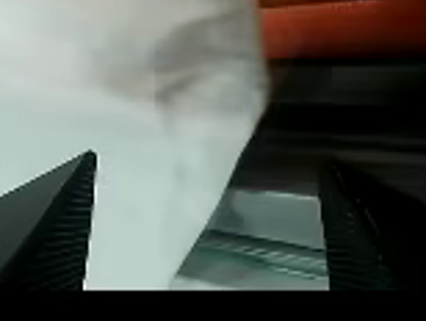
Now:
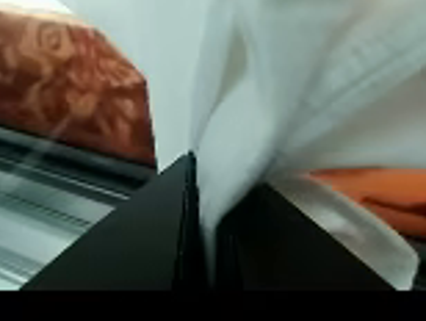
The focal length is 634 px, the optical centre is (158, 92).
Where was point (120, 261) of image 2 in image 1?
on the gripper
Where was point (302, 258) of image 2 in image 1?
on the gripper
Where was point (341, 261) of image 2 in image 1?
on the gripper
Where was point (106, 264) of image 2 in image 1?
on the gripper
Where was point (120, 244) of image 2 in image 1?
on the gripper
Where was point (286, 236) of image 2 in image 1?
on the gripper
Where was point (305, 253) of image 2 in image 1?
on the gripper
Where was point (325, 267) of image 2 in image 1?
on the gripper
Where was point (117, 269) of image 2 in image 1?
on the gripper
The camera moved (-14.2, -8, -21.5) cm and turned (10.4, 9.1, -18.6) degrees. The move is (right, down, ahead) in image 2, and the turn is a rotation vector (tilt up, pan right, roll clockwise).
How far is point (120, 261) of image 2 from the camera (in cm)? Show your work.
Match in image 1: it moves with the camera, so can't triangulate
Estimated depth ≈ 11.2 cm
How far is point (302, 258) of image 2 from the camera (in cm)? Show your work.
Match in image 1: it moves with the camera, so can't triangulate
Estimated depth ≈ 11.3 cm
